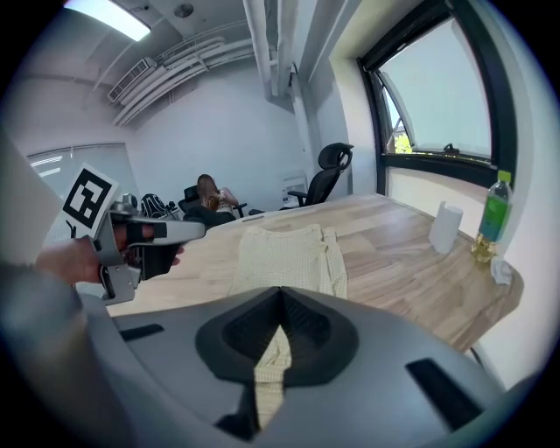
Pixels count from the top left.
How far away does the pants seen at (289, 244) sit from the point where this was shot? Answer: 371 millimetres.
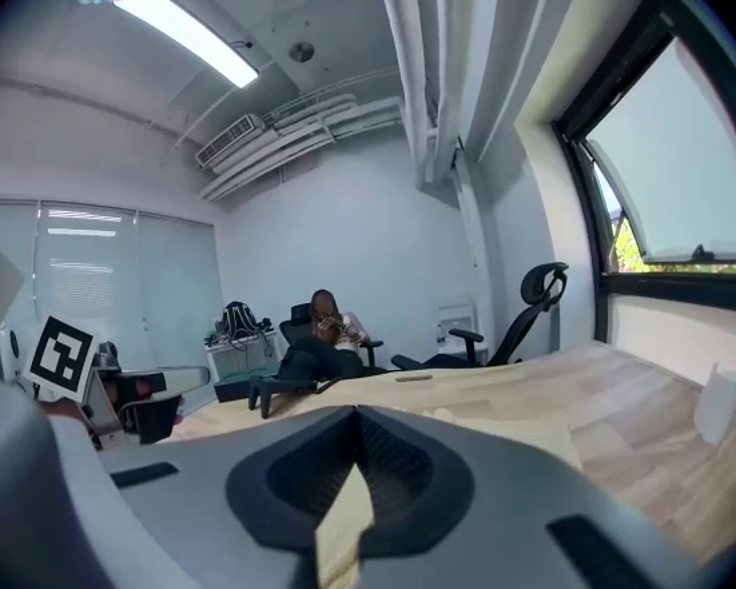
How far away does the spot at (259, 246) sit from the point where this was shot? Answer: 2336 millimetres.
